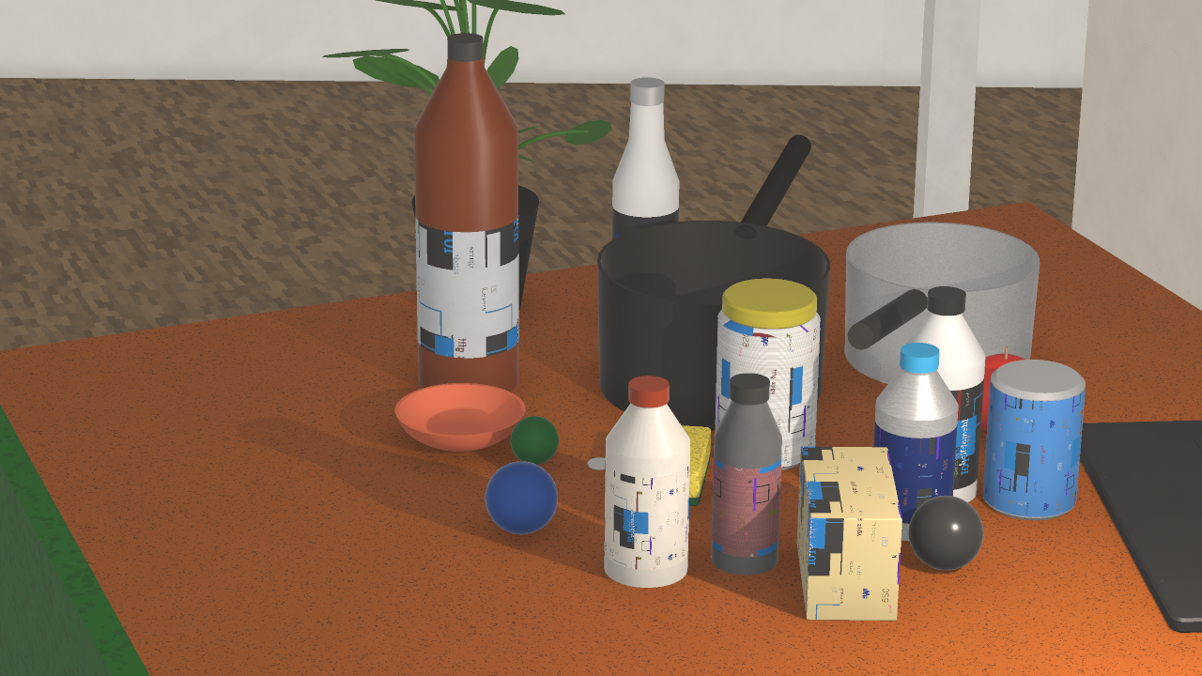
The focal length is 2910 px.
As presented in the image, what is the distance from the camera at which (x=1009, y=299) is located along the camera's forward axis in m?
2.506

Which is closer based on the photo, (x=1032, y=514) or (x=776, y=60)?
(x=1032, y=514)

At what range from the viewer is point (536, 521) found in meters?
2.241

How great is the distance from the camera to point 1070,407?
2.260 metres

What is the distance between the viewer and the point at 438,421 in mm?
2447

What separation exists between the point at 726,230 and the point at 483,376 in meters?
0.264

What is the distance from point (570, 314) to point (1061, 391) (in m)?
0.578

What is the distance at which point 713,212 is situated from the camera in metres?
4.757

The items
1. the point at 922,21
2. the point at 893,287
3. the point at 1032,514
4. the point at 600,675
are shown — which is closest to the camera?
the point at 600,675

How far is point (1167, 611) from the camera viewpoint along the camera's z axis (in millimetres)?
2135

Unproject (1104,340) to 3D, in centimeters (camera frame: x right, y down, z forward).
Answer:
(45.7, 0.2, 263.4)

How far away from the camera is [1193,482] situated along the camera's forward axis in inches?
91.89

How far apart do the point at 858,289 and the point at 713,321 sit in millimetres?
188

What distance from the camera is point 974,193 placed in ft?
15.913

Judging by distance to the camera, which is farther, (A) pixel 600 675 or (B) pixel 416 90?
(B) pixel 416 90

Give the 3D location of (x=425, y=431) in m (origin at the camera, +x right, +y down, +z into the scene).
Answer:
(-0.143, 0.076, 2.375)

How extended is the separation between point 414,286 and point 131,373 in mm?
1906

